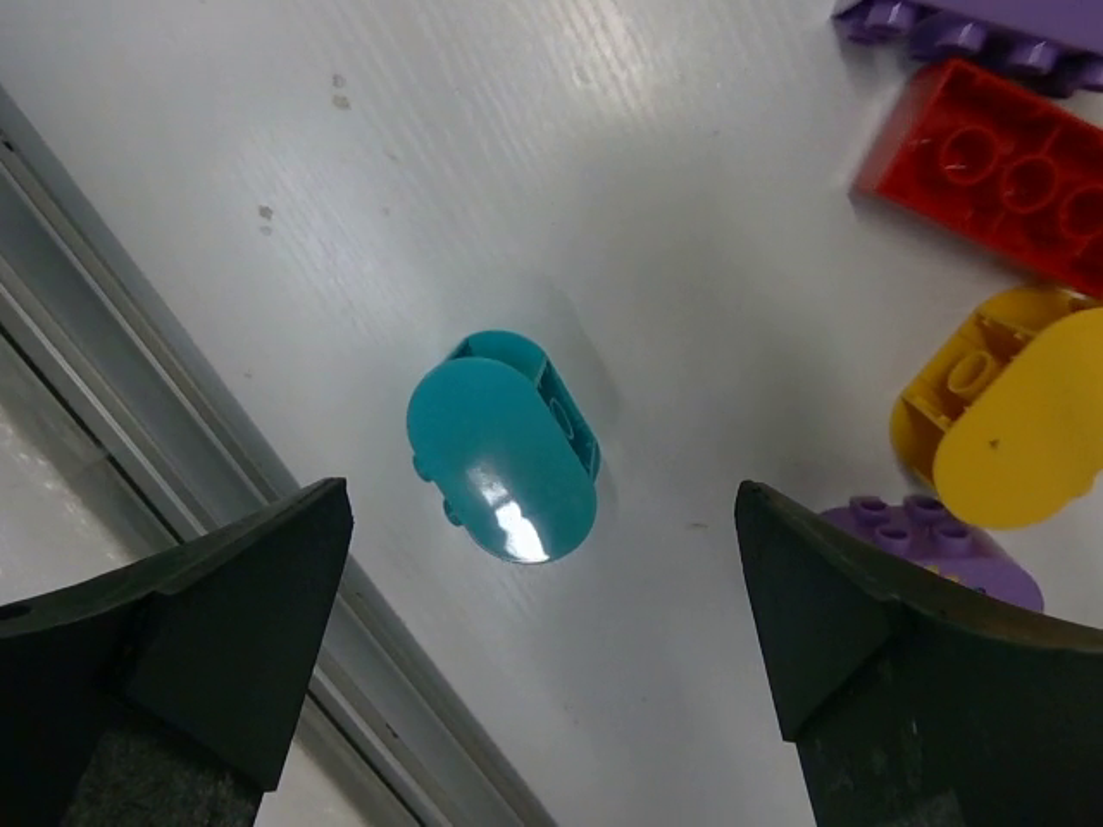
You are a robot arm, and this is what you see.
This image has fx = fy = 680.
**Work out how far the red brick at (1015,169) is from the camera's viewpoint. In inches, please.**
6.1 in, roughly.

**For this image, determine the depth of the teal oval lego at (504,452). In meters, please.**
About 0.178 m.

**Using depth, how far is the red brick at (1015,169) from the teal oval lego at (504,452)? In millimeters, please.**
Just about 140 mm.

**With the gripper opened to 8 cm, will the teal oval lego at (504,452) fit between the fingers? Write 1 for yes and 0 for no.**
1

